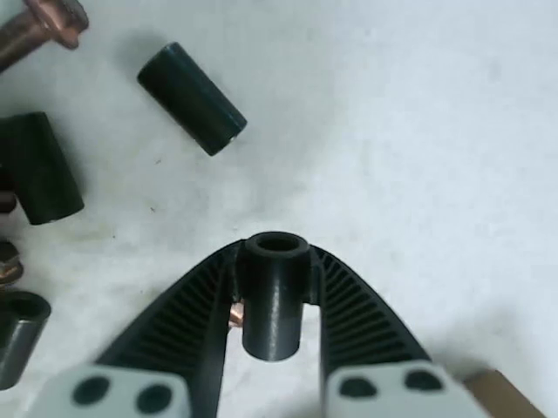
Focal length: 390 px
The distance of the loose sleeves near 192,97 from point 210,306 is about 7.1 centimetres.
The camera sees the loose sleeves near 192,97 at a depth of 13.4 centimetres.
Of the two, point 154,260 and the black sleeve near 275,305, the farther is point 154,260.
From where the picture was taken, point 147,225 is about 15.3 centimetres away.
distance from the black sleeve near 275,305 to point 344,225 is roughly 5.9 centimetres
